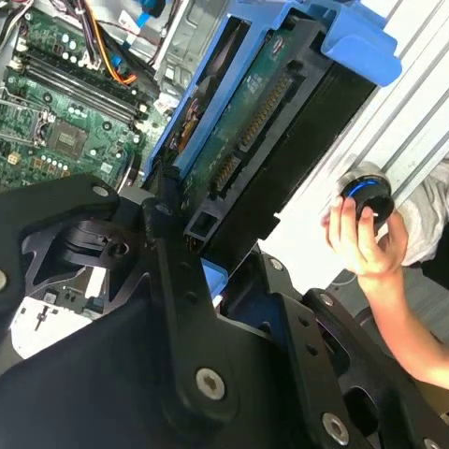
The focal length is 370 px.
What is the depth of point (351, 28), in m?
0.08
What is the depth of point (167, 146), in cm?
17.9
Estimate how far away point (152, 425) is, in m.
0.06
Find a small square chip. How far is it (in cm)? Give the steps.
Location: (68, 137)
Edge pixels: (52, 133), (83, 145)
Span in pixels = √((83 - 52)² + (145 - 133)²) = 33 px
Actual span ≈ 3.9 cm
Depth = focal length × actual span / span in pixels = 370 × 3.9 / 33 = 43.7 cm
